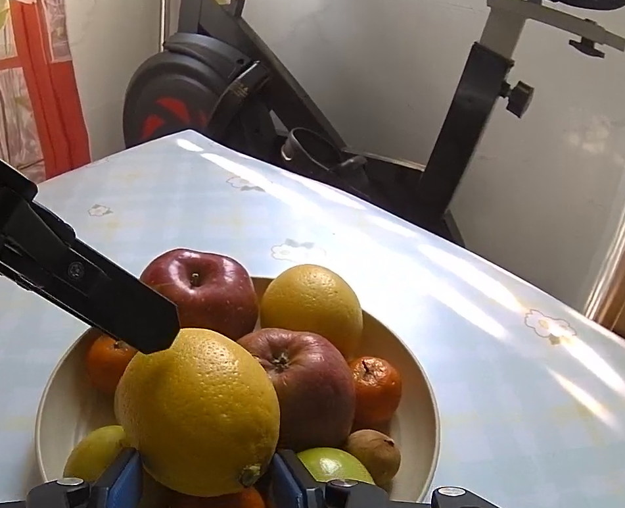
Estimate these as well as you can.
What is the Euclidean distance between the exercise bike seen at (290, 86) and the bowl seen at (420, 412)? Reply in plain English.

About 747 mm, straight-line.

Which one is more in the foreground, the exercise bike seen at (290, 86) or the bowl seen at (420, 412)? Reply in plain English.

The bowl, it seems.

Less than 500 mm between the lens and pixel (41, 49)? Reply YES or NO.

NO.

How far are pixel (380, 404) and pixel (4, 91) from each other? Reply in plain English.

I get 775 mm.

